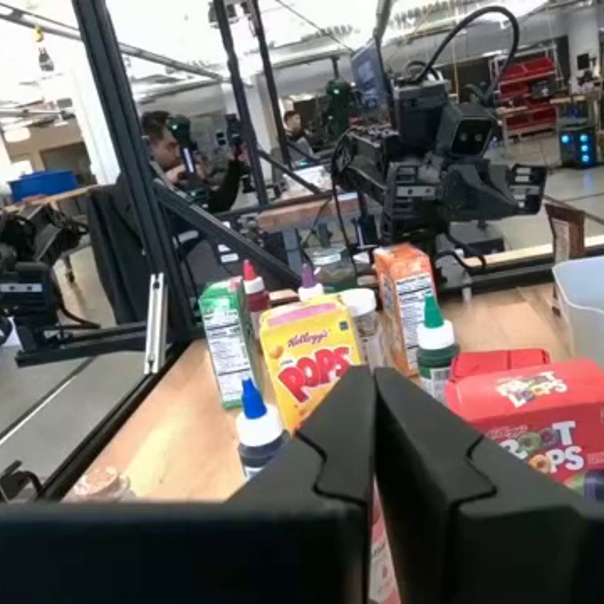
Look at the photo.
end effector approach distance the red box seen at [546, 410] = 11.0 cm
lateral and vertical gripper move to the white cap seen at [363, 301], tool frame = right by 2.3 cm, then down by 11.7 cm
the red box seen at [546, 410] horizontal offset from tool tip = right by 8.6 cm
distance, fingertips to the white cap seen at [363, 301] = 37.5 cm
